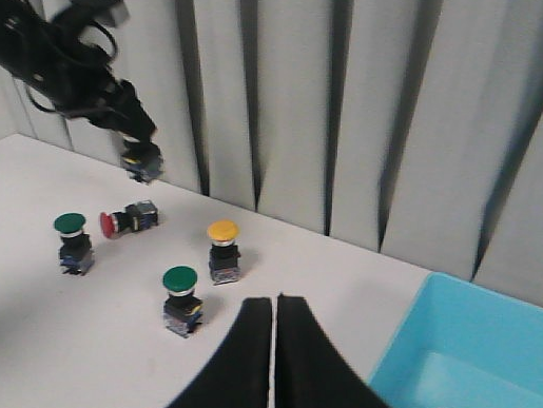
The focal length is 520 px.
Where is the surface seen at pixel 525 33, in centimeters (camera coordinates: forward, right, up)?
(50.2, 24.3, 16.3)

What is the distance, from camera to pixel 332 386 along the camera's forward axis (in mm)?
77

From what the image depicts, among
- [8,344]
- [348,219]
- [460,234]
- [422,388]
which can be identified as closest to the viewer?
[422,388]

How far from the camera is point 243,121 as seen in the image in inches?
28.46

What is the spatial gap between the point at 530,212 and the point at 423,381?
221 mm

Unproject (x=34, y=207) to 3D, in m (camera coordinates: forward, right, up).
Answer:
(0.812, -0.368, -0.005)

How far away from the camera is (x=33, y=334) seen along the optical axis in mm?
597

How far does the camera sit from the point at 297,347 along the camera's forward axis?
0.293ft

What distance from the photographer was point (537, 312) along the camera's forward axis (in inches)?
19.66

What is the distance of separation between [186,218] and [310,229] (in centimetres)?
19.1

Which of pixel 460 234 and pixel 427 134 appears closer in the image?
pixel 427 134

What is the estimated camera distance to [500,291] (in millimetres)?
672

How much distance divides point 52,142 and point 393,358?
2.543ft

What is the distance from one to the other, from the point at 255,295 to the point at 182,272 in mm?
119

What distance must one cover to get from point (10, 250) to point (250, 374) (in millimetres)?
735

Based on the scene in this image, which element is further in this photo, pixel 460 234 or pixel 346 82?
pixel 460 234

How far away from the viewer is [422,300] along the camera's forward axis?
52.7 cm

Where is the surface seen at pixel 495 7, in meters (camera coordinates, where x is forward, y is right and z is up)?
(0.488, 0.207, 0.182)

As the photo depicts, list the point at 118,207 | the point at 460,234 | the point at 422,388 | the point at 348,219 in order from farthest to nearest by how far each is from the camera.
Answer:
the point at 118,207 > the point at 348,219 > the point at 460,234 > the point at 422,388

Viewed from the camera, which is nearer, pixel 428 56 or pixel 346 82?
pixel 428 56

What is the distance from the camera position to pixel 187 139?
0.807 meters

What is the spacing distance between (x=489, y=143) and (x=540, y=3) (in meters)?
0.147

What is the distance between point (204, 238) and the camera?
0.755 metres
